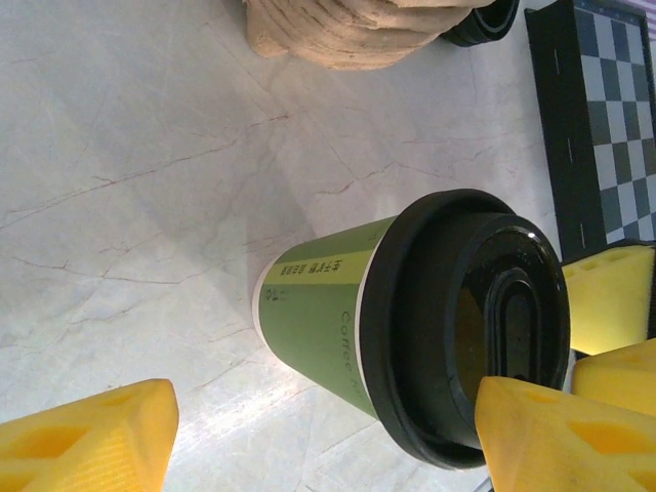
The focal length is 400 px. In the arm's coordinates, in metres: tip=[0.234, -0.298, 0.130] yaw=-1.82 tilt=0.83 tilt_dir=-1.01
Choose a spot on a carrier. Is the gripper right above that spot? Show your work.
Carrier: pixel (359, 31)
Where the gripper would land: (176, 347)
Offset right in the image ≈ 0.041 m
Offset up in the image ≈ 0.125 m
Image right, in the arm's axes = (cos(yaw), sin(yaw)) = (cos(-1.82), sin(-1.82)) = (-0.247, -0.969)
Image up, in the arm's axes = (-sin(yaw), cos(yaw)) = (0.969, -0.247)
Move = offset right × image right + offset up × image up = 0.041 × (-0.247, -0.969) + 0.125 × (0.969, -0.247) = (0.111, -0.071) m
Target = tip + move = (0.234, -0.298) + (0.111, -0.071) = (0.345, -0.369) m
Length of the move = √(0.111² + (-0.071)²) = 0.132 m
Lined up (within 0.02 m)? 0.132 ≥ 0.02, so no
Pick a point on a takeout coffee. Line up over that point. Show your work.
Takeout coffee: pixel (410, 328)
Where the gripper would land: (176, 347)
Offset right in the image ≈ 0.024 m
Offset up in the image ≈ 0.015 m
Image right, in the arm's axes = (cos(yaw), sin(yaw)) = (cos(-1.82), sin(-1.82)) = (-0.247, -0.969)
Image up, in the arm's axes = (-sin(yaw), cos(yaw)) = (0.969, -0.247)
Move = offset right × image right + offset up × image up = 0.024 × (-0.247, -0.969) + 0.015 × (0.969, -0.247) = (0.009, -0.027) m
Target = tip + move = (0.234, -0.298) + (0.009, -0.027) = (0.243, -0.325) m
Length of the move = √(0.009² + (-0.027)²) = 0.028 m
Lined up before the move (within 0.02 m)? 0.028 ≥ 0.02, so no
